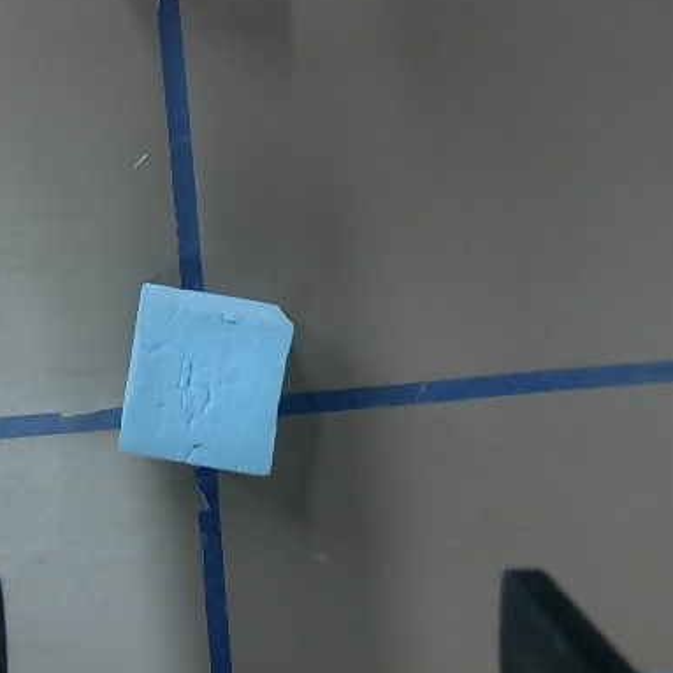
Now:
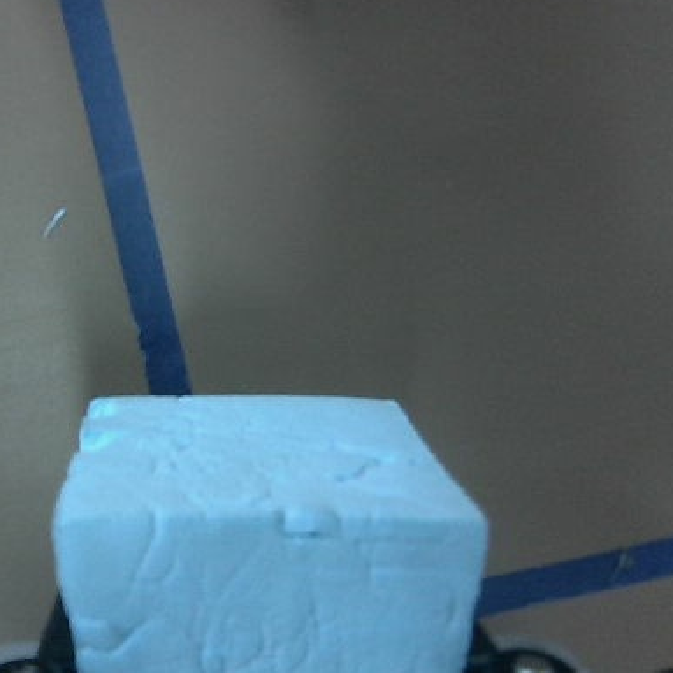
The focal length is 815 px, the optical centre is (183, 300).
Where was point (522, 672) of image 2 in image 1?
on the gripper
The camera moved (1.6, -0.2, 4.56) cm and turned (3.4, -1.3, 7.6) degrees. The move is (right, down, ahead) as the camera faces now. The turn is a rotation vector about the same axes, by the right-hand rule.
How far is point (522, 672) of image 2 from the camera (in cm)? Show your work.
Match in image 1: it moves with the camera, so can't triangulate
Estimated depth ≈ 10.6 cm
